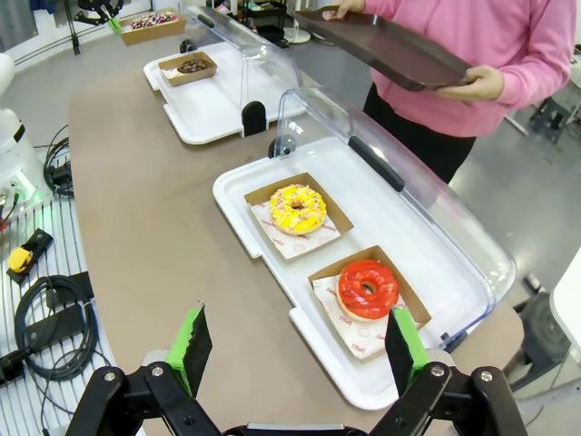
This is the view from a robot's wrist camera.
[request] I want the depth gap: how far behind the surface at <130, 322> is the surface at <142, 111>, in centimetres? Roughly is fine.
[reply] approximately 30 cm
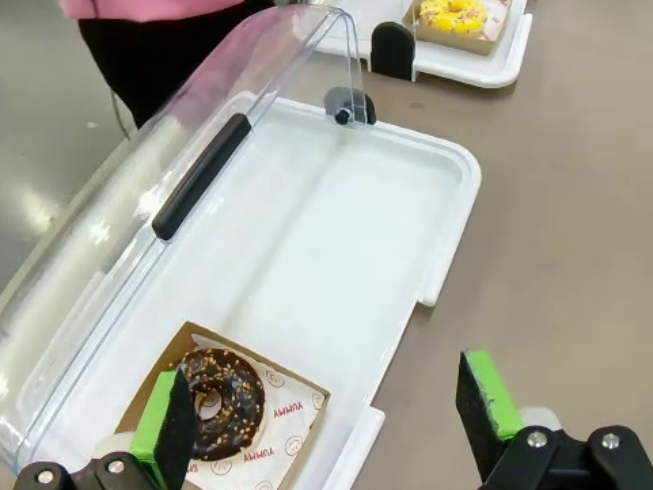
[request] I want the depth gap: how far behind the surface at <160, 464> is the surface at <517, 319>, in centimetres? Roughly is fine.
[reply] approximately 32 cm
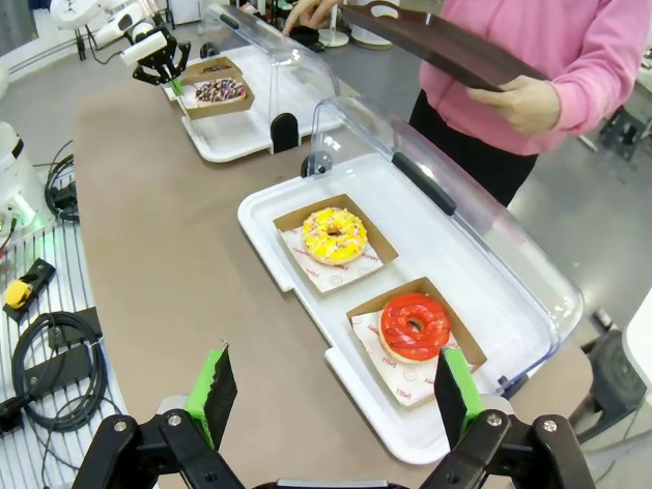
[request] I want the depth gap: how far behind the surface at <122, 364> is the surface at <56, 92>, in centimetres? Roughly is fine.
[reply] approximately 205 cm
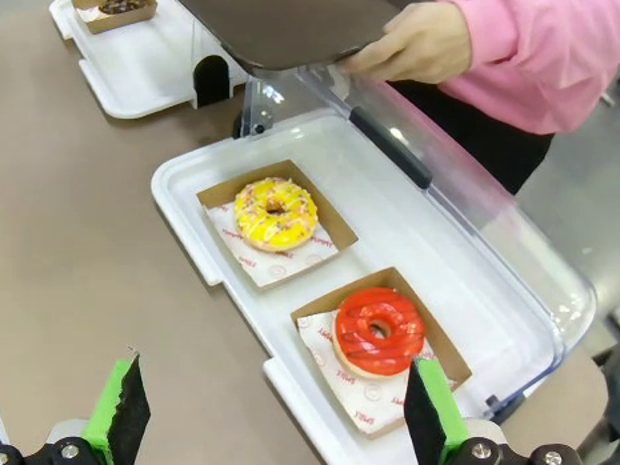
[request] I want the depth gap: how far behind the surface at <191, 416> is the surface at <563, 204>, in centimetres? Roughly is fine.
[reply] approximately 160 cm
